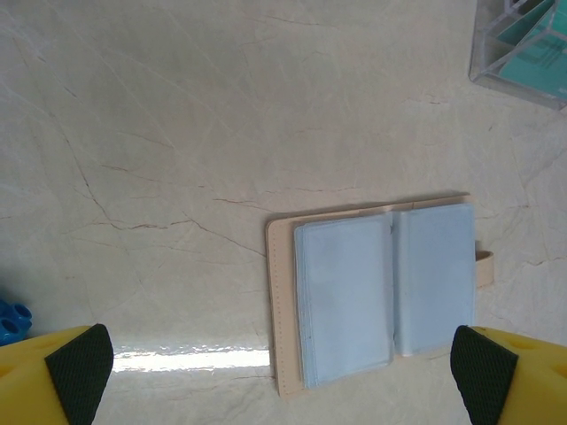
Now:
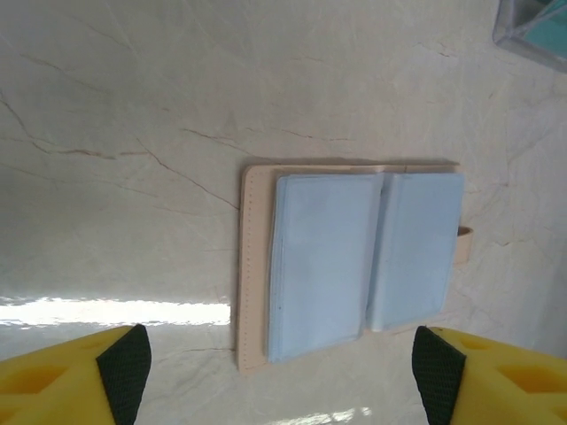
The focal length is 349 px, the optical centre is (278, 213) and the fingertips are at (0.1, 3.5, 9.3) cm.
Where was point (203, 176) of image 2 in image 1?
[234, 233]
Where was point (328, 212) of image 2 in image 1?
[343, 252]
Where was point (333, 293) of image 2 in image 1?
[358, 322]
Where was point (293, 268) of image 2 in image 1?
[318, 302]
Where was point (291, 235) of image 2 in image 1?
[312, 274]
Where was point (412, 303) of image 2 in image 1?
[439, 328]
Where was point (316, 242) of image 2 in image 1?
[336, 278]
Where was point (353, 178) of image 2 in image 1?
[363, 220]
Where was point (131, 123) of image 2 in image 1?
[177, 200]
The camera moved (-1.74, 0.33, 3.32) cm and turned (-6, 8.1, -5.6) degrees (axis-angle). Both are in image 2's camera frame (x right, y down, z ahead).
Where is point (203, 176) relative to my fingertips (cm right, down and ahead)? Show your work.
Same point in image 1: (234, 233)
Lens distortion: small
Without the rotation = (234, 233) rotated by (6, -8.1, 5.6) degrees = (183, 189)
Shift in x = 183 - 203 = -20 px
Pixels from centre = 183 - 278 = -95 px
Depth = (focal length × move right - pixels from centre × move ahead) / shift = (349 × (-1.74) - (-95) × 3.32) / (-20) = (-607.26 - (-315.4)) / (-20) = -291.86 / (-20) = 14.6 cm
Right of the camera = (x - centre x) × depth / focal length = (203 - 278) × 14.6 / 349 = -3.1 cm
Down from the camera = (y - centre y) × depth / focal length = (176 - 213) × 14.6 / 349 = -1.5 cm
Offset = (right, down, depth) - fingertips = (-3.1, -1.5, 14.6) - (0.1, 3.5, 9.3) = (-3.2, -5.0, 5.3) cm
Is that point where the fingertips would close? no
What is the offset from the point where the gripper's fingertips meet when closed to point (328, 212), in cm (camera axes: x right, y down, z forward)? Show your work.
Same point in image 1: (343, 252)
Lens distortion: small
Without the rotation = (343, 252) rotated by (6, -8.1, 5.6) degrees = (290, 219)
Shift in x = 290 - 328 = -38 px
Pixels from centre = 290 - 278 = 12 px
Depth = (focal length × move right - pixels from centre × move ahead) / shift = (349 × (-1.74) - 12 × 3.32) / (-38) = (-607.26 - 39.84) / (-38) = -647.1 / (-38) = 17.0 cm
Right of the camera = (x - centre x) × depth / focal length = (328 - 278) × 17.0 / 349 = 2.4 cm
Down from the camera = (y - centre y) × depth / focal length = (212 - 213) × 17.0 / 349 = 0.0 cm
Offset = (right, down, depth) - fingertips = (2.4, 0.0, 17.0) - (0.1, 3.5, 9.3) = (2.3, -3.5, 7.7) cm
Is that point where the fingertips would close? no
